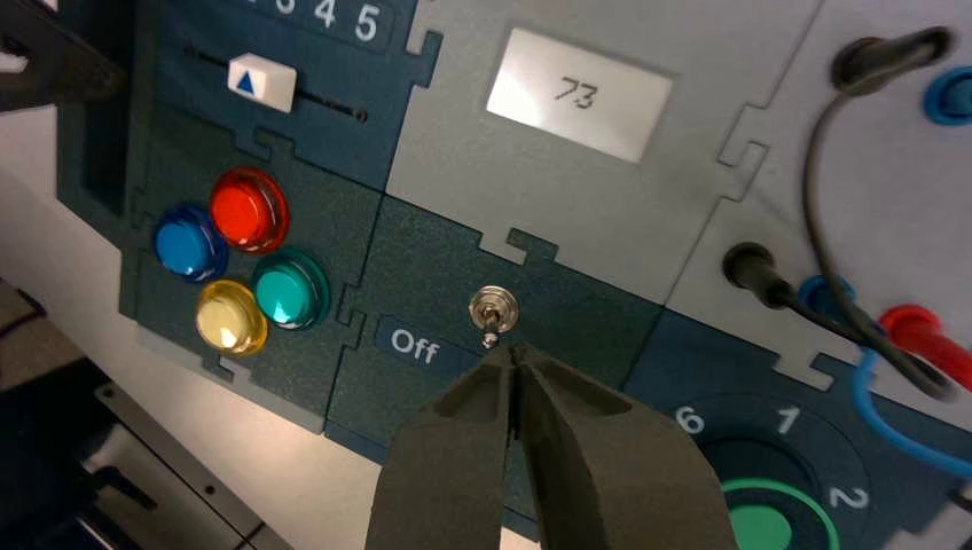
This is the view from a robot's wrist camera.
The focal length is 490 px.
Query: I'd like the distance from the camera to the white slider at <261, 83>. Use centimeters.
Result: About 15.3 centimeters
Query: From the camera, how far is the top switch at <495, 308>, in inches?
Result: About 6.6 inches
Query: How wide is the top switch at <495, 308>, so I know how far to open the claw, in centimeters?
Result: About 1.8 centimeters
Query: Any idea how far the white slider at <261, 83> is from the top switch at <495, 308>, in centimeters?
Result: About 10.5 centimeters
